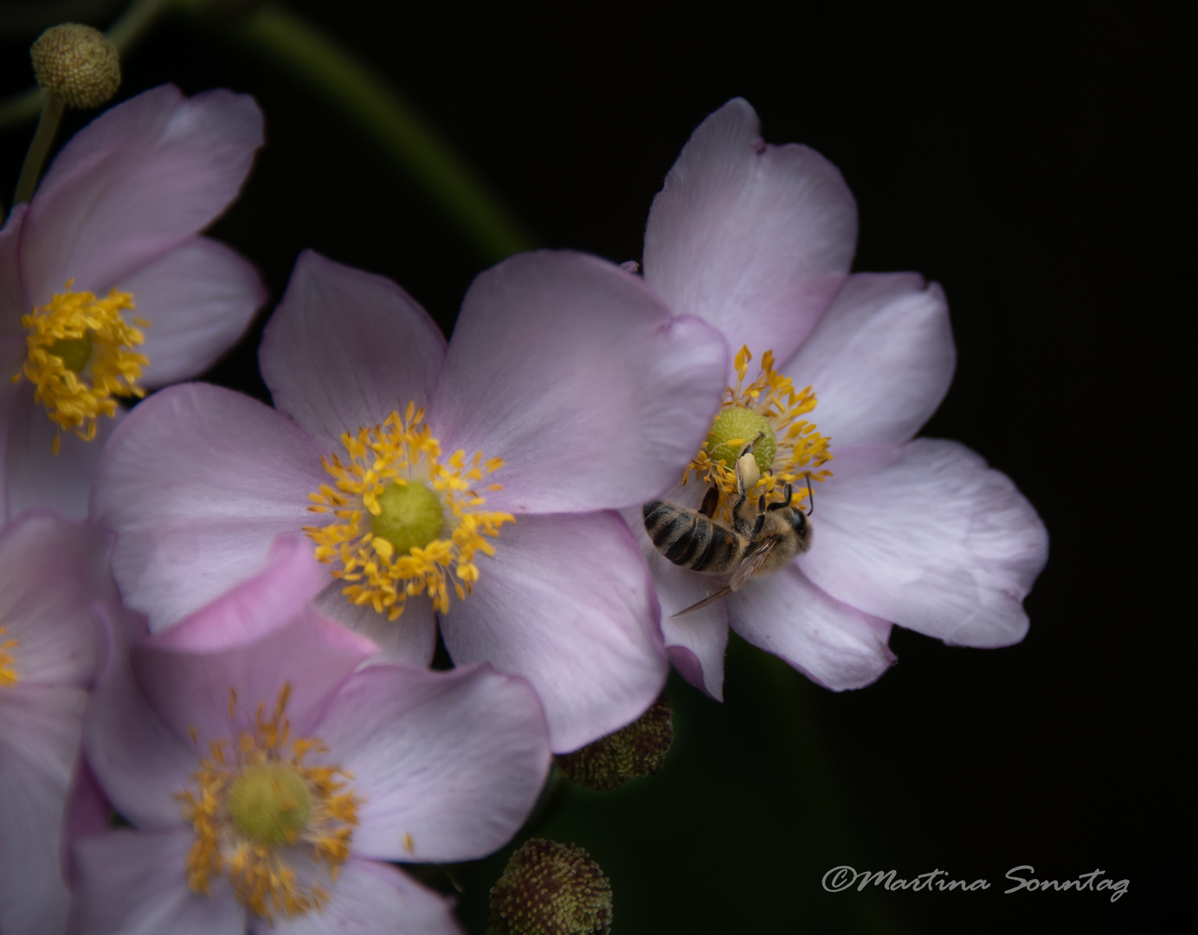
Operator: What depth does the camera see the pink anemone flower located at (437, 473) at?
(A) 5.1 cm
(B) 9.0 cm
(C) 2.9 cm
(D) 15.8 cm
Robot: (D)
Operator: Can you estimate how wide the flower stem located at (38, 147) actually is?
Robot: 0.2 cm.
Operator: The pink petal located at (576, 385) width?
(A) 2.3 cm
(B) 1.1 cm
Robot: (A)
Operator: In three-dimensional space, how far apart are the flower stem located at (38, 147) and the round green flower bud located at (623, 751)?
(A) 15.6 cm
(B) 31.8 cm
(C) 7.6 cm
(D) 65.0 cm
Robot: (C)
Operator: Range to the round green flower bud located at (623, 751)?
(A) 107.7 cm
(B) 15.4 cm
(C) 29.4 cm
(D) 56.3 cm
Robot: (B)
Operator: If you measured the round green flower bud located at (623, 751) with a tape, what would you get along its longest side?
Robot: 1.0 cm.
